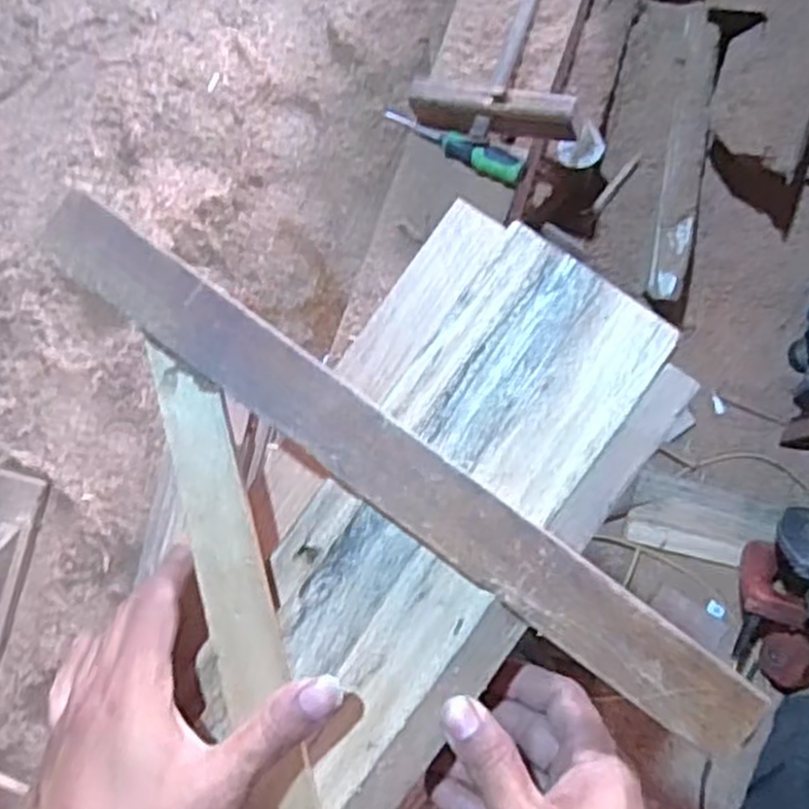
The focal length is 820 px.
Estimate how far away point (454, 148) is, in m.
0.947
